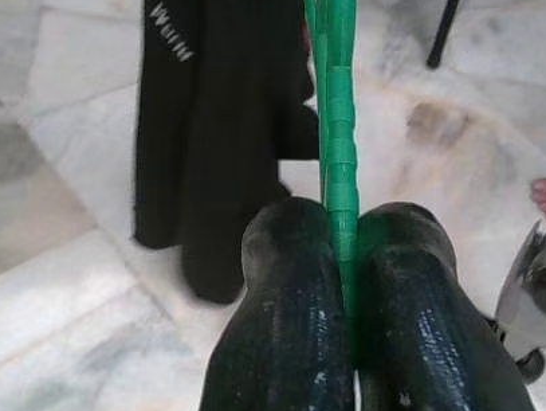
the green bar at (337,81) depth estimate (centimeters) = 9.9
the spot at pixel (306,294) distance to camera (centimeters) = 6.7
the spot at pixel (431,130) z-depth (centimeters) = 87.7
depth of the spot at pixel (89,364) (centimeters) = 73.0
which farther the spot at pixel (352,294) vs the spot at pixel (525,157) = spot at pixel (525,157)
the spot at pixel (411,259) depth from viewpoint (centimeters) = 7.2
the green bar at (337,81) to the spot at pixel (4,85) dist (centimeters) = 92.1
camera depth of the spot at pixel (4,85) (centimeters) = 88.9
